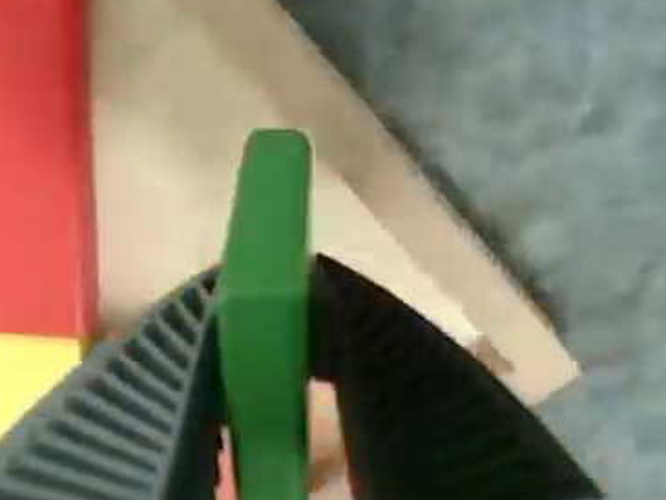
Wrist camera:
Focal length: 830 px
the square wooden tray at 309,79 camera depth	12.2cm
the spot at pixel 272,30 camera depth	11.8cm
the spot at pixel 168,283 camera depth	14.3cm
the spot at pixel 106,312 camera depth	14.7cm
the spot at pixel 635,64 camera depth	12.5cm
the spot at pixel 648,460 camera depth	16.9cm
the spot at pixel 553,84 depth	12.7cm
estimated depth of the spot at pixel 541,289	14.7cm
